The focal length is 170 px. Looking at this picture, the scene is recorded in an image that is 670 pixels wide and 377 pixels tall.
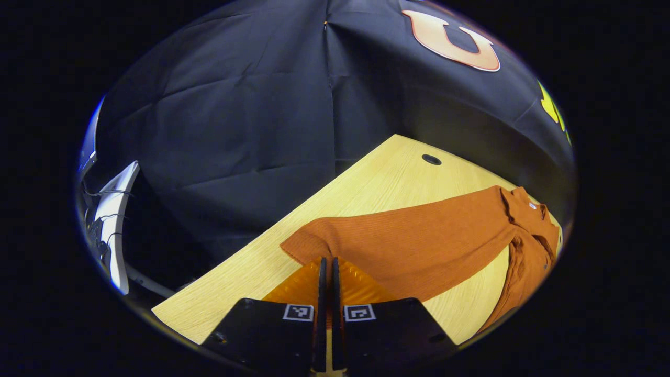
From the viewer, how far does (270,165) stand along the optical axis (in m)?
0.480

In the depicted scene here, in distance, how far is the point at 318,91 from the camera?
41.4 centimetres

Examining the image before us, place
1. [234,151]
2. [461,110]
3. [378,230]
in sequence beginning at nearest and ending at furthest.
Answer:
[378,230] < [461,110] < [234,151]

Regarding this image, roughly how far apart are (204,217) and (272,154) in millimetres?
374

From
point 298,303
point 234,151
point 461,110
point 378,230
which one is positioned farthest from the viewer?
point 234,151

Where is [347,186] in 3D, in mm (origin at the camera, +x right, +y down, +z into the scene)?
(22, -10, 258)

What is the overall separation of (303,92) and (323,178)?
31.6cm

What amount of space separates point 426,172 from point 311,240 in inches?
10.79

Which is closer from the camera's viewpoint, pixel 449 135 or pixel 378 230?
pixel 378 230

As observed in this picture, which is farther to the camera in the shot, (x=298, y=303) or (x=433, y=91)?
(x=433, y=91)

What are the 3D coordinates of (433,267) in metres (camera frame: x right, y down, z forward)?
(0.112, 0.095, 0.145)

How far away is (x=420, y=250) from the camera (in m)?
0.166

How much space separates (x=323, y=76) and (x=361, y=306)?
569 millimetres

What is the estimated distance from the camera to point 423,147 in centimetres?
41.1

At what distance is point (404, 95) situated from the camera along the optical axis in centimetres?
37.4

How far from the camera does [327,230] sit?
18.2 centimetres

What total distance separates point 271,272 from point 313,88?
513 mm

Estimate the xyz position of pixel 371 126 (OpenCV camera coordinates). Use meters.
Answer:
(0.117, -0.231, 0.475)

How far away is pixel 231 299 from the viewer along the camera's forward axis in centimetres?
10.7

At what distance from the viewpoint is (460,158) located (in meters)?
0.378

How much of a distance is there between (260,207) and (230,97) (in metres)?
0.415

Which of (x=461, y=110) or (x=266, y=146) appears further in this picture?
(x=266, y=146)

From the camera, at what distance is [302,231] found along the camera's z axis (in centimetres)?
17.9
